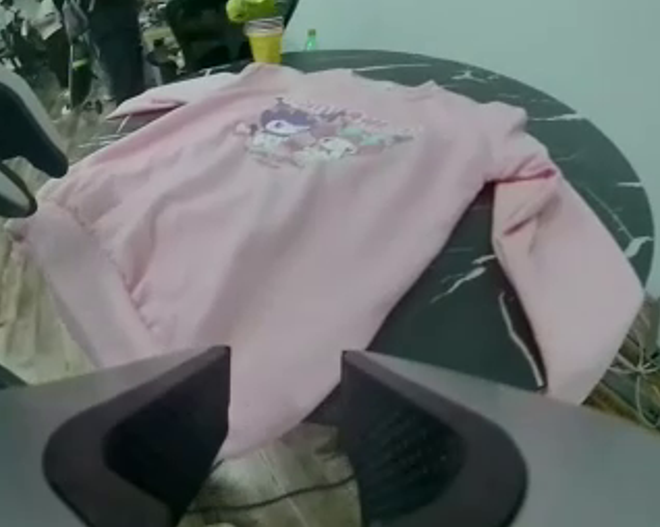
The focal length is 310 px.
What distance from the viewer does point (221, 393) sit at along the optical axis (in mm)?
96

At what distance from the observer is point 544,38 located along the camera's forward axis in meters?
0.604

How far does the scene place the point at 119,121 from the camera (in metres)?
0.397

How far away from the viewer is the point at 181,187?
0.857 feet

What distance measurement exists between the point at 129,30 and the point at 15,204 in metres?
1.905

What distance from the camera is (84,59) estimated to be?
122.9 cm

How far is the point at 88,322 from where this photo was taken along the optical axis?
16.4 centimetres

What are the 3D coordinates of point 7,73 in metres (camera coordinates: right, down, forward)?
(-0.240, -0.131, 0.133)

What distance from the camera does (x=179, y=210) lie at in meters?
0.237

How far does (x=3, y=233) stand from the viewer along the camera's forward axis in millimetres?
1179

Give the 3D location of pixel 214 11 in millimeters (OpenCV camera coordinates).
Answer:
(-385, -860, 811)

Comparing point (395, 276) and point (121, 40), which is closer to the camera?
point (395, 276)

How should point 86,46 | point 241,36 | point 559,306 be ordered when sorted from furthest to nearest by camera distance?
point 86,46 > point 241,36 > point 559,306

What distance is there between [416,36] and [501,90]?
62.8 centimetres

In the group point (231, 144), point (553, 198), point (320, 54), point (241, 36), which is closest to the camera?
point (553, 198)

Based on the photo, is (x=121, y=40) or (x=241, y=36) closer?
(x=241, y=36)

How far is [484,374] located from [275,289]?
0.127 meters

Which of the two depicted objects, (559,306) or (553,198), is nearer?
(559,306)

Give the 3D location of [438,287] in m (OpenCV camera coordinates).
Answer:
(0.072, 0.017, 0.208)

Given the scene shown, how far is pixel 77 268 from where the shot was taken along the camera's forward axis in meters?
0.185

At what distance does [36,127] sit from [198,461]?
0.252m

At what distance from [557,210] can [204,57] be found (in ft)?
4.238

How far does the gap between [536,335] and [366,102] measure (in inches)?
14.05
